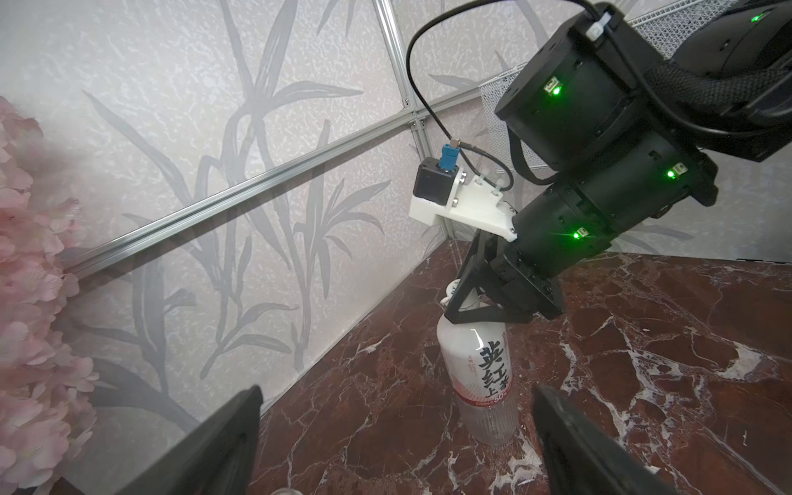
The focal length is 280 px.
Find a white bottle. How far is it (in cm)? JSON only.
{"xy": [474, 346], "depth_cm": 28.9}
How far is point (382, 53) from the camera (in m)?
0.77
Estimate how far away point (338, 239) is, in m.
0.71
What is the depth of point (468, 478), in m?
0.35
